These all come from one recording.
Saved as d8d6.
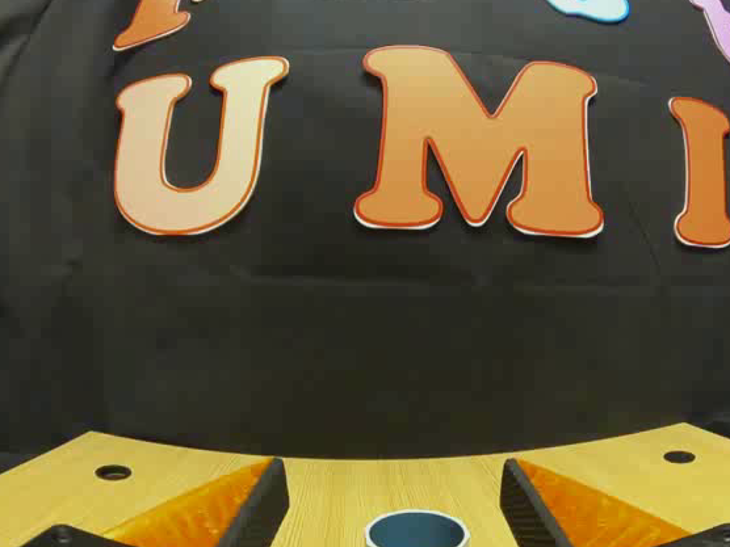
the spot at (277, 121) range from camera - 72.6 cm
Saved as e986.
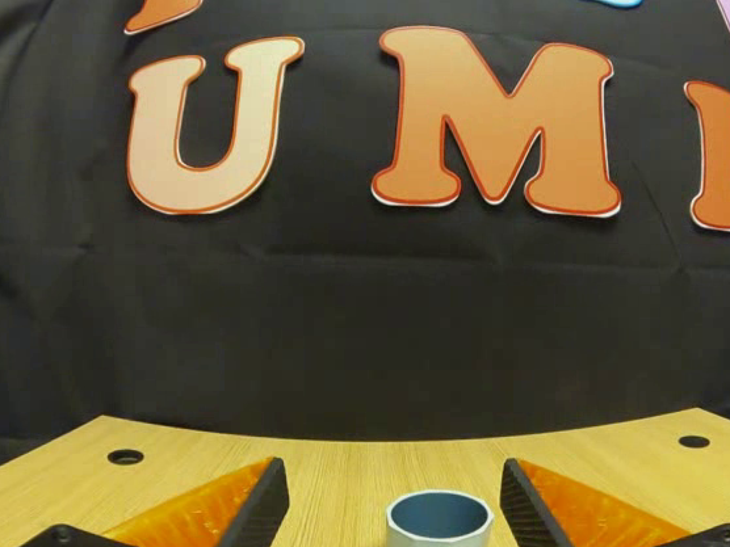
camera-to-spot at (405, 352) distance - 71.1 cm
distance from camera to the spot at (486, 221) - 69.4 cm
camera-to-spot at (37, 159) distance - 70.0 cm
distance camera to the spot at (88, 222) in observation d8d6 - 74.5 cm
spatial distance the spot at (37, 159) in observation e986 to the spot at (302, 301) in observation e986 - 72.4 cm
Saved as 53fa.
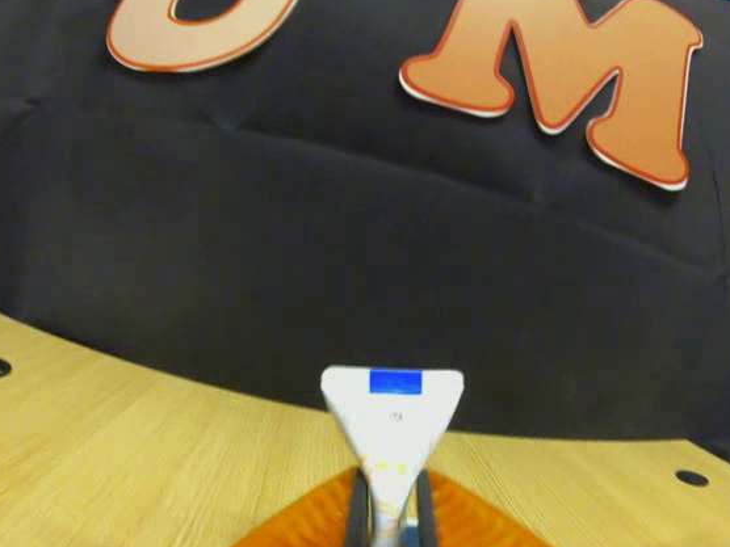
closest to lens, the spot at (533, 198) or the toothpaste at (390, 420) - the toothpaste at (390, 420)
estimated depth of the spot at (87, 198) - 48.5 cm
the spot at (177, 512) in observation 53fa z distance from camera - 26.4 cm
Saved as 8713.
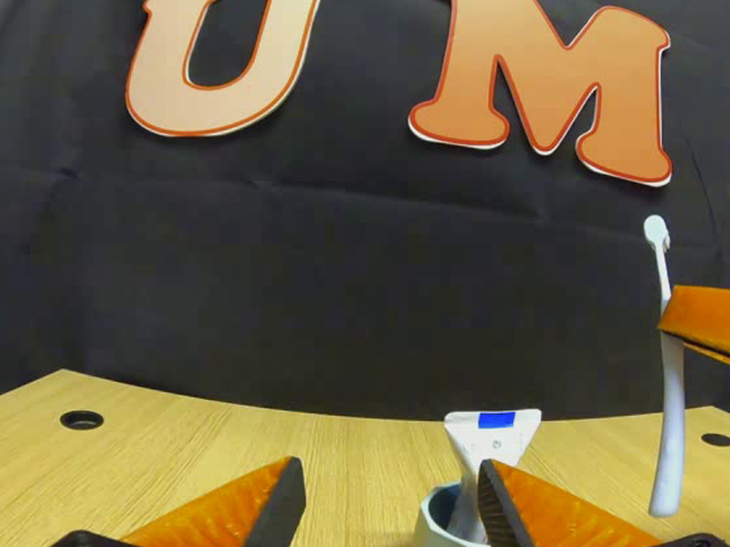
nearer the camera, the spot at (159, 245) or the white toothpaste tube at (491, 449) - the white toothpaste tube at (491, 449)
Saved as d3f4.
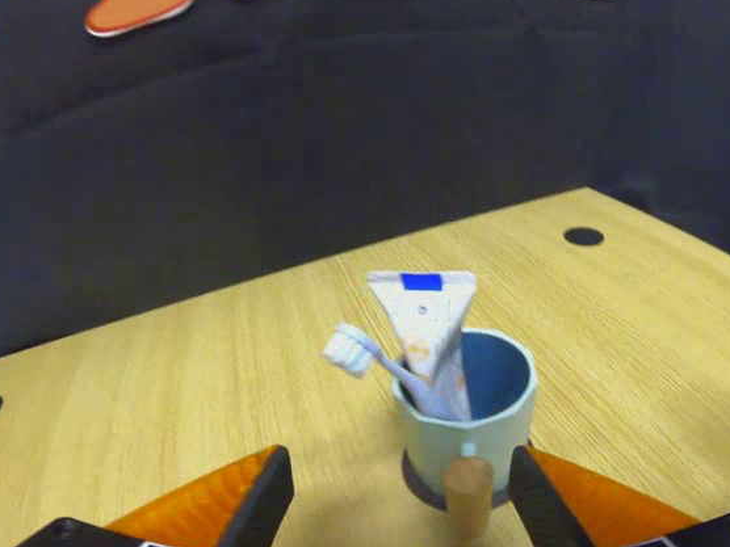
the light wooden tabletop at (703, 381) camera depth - 29.6 cm
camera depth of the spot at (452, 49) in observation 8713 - 53.8 cm
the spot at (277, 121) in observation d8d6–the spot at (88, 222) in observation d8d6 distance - 46.5 cm
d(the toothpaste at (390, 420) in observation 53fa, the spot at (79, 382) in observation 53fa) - 46.9 cm
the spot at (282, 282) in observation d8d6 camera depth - 72.2 cm
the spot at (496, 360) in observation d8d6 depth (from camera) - 70.6 cm
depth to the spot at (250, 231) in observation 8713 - 58.1 cm
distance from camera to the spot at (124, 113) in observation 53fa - 47.5 cm
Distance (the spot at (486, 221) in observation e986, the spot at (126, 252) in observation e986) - 68.5 cm
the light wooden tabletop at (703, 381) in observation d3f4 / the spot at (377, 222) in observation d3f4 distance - 45.8 cm
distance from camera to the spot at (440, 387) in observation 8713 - 58.9 cm
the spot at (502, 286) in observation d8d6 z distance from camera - 70.7 cm
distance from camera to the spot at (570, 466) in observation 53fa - 46.7 cm
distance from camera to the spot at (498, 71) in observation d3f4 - 47.9 cm
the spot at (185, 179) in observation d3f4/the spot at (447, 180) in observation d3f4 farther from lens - the spot at (447, 180) in observation d3f4
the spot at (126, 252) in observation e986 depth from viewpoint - 73.9 cm
